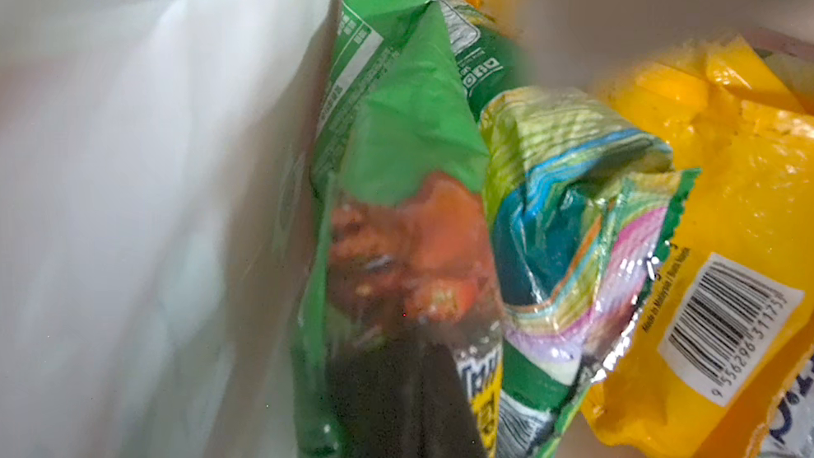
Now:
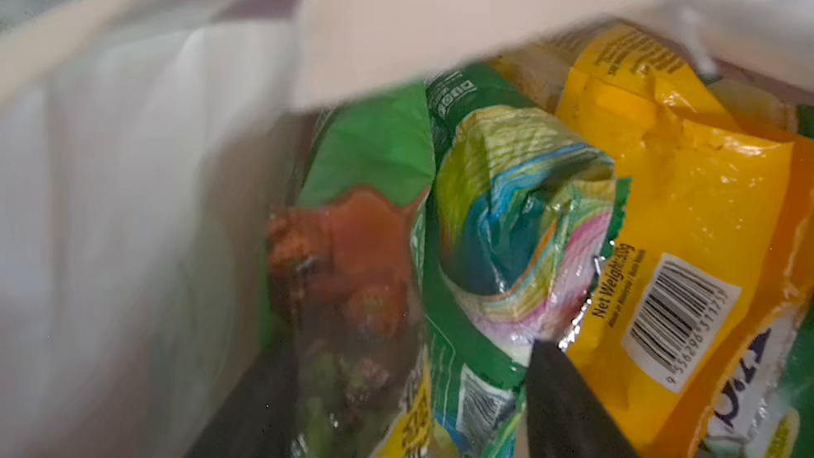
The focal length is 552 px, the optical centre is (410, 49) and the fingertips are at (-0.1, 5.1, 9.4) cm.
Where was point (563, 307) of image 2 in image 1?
[609, 316]
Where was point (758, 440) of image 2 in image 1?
out of view
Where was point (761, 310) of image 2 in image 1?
out of view
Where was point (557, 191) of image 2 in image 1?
[606, 184]
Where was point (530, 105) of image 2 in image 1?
[565, 85]
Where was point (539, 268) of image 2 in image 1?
[581, 272]
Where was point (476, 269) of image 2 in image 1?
[509, 275]
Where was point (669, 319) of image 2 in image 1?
[716, 325]
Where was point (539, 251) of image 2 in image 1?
[581, 253]
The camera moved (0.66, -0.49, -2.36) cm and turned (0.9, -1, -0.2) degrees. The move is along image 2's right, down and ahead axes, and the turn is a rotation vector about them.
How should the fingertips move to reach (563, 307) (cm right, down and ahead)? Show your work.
In image 1: (609, 316)
Lens distortion: small
Without the rotation = (609, 316) rotated by (-0.9, 1, 0.2) degrees = (621, 329)
Shift in x = 621 − 563 = 58 px
Pixels from centre = 621 − 410 = 211 px
Depth = (focal length × move right − pixels from centre × move ahead) / shift = (552 × 0.66 − 211 × (-2.36)) / 58 = (364.32 − (-497.96)) / 58 = 862.28 / 58 = 14.9 cm
Right of the camera ≈ 4.1 cm
Down from the camera ≈ 6.5 cm
Offset = (right, down, depth) − fingertips = (4.1, 6.5, 14.9) − (-0.1, 5.1, 9.4) = (4.2, 1.4, 5.5) cm
Is that point where the fingertips would close? no
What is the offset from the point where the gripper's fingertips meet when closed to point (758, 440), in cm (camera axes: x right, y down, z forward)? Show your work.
In image 1: out of view, so can't triangulate
Depth by eye ≈ 18.1 cm
Right of the camera ≈ 11.5 cm
Down from the camera ≈ 12.0 cm
Offset = (right, down, depth) − fingertips = (11.5, 12.0, 18.1) − (-0.1, 5.1, 9.4) = (11.6, 6.9, 8.7) cm
Is that point where the fingertips would close? no
